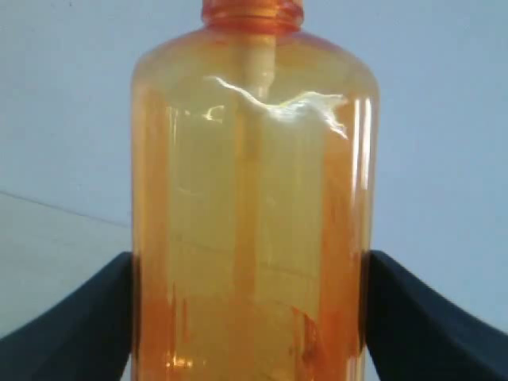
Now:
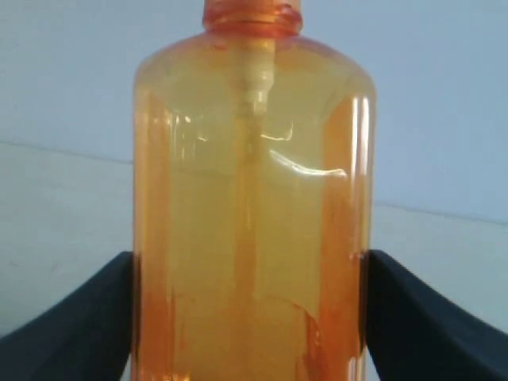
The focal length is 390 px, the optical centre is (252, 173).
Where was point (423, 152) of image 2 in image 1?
[406, 260]
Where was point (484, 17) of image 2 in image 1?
[454, 168]
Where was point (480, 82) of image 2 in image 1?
[452, 213]
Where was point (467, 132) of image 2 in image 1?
[443, 250]
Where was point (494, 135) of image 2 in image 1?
[465, 254]
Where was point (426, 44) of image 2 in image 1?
[408, 182]
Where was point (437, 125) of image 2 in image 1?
[418, 241]
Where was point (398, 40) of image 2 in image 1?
[385, 177]
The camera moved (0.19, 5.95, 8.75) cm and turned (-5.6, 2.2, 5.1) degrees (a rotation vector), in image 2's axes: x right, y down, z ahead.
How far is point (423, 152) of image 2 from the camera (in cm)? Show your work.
Match in image 1: (406, 260)
Lens distortion: small
Without the rotation = (406, 260) rotated by (5.6, -2.2, -5.1) degrees = (392, 207)
Disparity in y = 207 - 152 = 55 px
Pixels from centre = 207 - 173 = 34 px
Depth = (focal length * move down - pixels from centre * move ahead) / disparity = (390 * 5.95 - 34 * 8.75) / 55 = (2320.5 - 297.5) / 55 = 2023 / 55 = 36.8 cm
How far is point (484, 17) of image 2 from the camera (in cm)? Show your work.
Match in image 1: (454, 168)
Lens distortion: small
Without the rotation = (454, 168) rotated by (5.6, -2.2, -5.1) degrees = (434, 113)
Disparity in y = 113 - 17 = 96 px
Pixels from centre = 113 - 173 = -60 px
Depth = (focal length * move down - pixels from centre * move ahead) / disparity = (390 * 5.95 - (-60) * 8.75) / 96 = (2320.5 - (-525)) / 96 = 2845.5 / 96 = 29.6 cm
